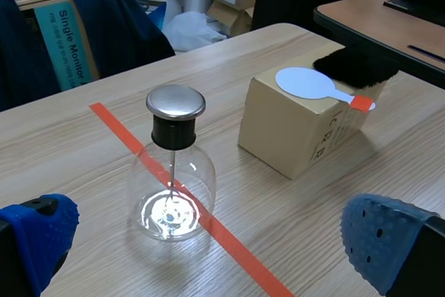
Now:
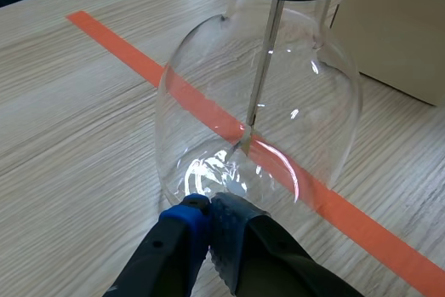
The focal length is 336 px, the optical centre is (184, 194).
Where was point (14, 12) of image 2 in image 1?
[57, 100]
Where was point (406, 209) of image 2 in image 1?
[254, 234]
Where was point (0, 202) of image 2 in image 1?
hidden
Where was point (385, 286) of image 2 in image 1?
[231, 269]
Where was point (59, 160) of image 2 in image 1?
[79, 195]
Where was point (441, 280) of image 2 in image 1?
[259, 268]
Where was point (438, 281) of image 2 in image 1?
[257, 268]
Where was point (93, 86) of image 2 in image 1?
[101, 154]
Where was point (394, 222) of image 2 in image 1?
[246, 240]
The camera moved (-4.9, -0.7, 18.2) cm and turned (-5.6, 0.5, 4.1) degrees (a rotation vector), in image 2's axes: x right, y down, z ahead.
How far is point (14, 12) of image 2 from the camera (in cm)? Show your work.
In image 1: (57, 100)
Lens distortion: small
Corrected for the turn = (57, 100) rotated by (5.6, -0.5, -4.1) degrees = (42, 73)
Shift in y = 73 - 12 = 61 px
Pixels from centre = 73 - 194 = -121 px
Depth = (focal length * move down - pixels from centre * move ahead) / shift = (336 * (-0.7) - (-121) * 18.2) / 61 = (-235.2 - (-2202.2)) / 61 = 1967 / 61 = 32.2 cm
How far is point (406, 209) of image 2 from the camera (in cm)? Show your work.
In image 1: (254, 234)
Lens distortion: small
Corrected for the turn = (254, 234) rotated by (5.6, -0.5, -4.1) degrees = (252, 196)
Shift in x = 252 - 406 = -154 px
Pixels from centre = 252 - 184 = 68 px
Depth = (focal length * move right - pixels from centre * move ahead) / shift = (336 * (-4.9) - 68 * 18.2) / (-154) = (-1646.4 - 1237.6) / (-154) = -2884 / (-154) = 18.7 cm
